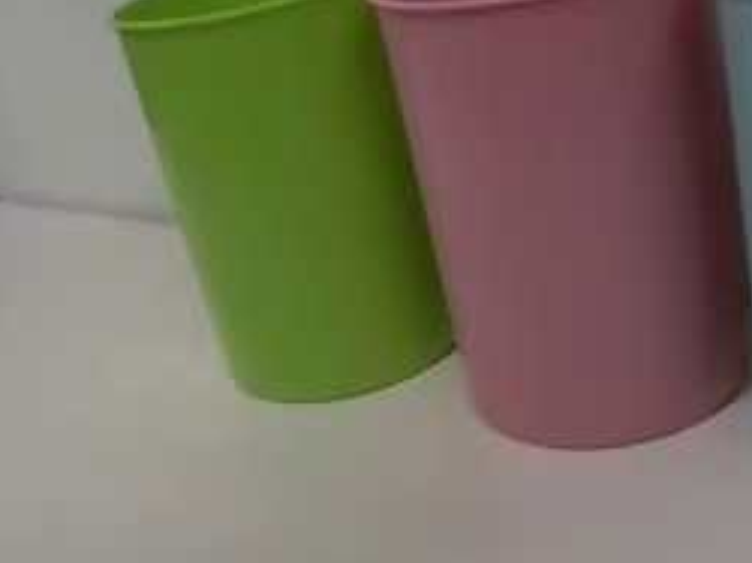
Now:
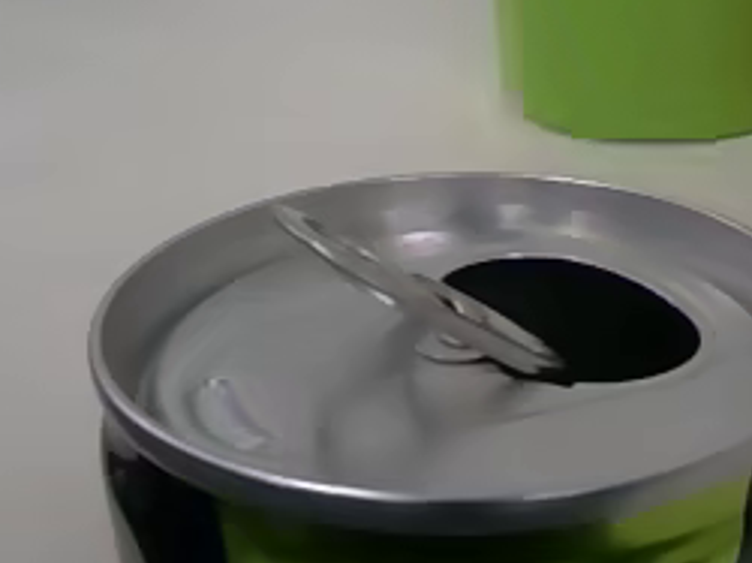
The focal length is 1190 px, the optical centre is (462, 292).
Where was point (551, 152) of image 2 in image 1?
[258, 417]
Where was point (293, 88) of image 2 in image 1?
[65, 386]
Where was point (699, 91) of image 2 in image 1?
[357, 358]
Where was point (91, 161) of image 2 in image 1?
out of view
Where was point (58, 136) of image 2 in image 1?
out of view
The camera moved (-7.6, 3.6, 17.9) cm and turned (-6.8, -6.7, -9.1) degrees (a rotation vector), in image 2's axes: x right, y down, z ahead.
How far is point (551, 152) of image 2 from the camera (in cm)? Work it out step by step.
Match in image 1: (258, 417)
Lens distortion: small
Corrected for the turn = (258, 417) rotated by (6.8, 6.7, 9.1) degrees = (393, 253)
Disparity in x = 393 − 551 = -158 px
Pixels from centre = 393 − 462 = -69 px
Depth = (focal length × move right − pixels from centre × move ahead) / disparity = (1190 × (-7.6) − (-69) × 17.9) / (-158) = (-9044 − (-1235.1)) / (-158) = -7808.9 / (-158) = 49.4 cm
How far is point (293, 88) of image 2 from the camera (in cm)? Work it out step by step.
Match in image 1: (65, 386)
Lens distortion: small
Corrected for the turn = (65, 386) rotated by (6.8, 6.7, 9.1) degrees = (215, 193)
Disparity in y = 193 − 88 = 105 px
Pixels from centre = 193 − 292 = -99 px
Depth = (focal length × move down − pixels from centre × move ahead) / disparity = (1190 × 3.6 − (-99) × 17.9) / 105 = (4284 − (-1772.1)) / 105 = 6056.1 / 105 = 57.7 cm
